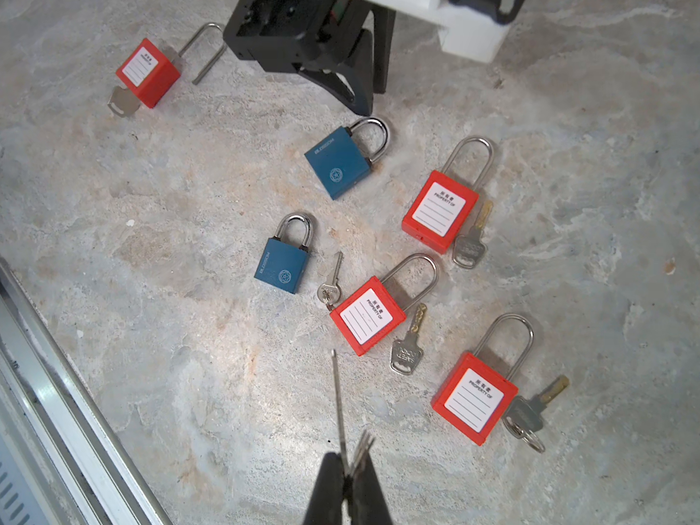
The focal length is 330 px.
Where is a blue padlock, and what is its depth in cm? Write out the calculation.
Pixel: (340, 165)
Edges: (318, 177), (386, 125)
Size in the image = sqrt((386 - 318)**2 + (177 - 125)**2) = 86 px
Physical size ~ 7.4 cm
Depth = focal length * physical size / size in the image = 330 * 7.4 / 86 = 28.4 cm
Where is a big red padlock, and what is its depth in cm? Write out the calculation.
Pixel: (369, 314)
Edges: (370, 278), (405, 319)
Size in the image = sqrt((405 - 370)**2 + (319 - 278)**2) = 54 px
Physical size ~ 3.8 cm
Depth = focal length * physical size / size in the image = 330 * 3.8 / 54 = 23.2 cm
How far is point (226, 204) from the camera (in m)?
0.30
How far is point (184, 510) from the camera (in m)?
0.28
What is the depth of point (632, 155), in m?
0.24
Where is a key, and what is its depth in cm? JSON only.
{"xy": [404, 352], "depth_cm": 25.3}
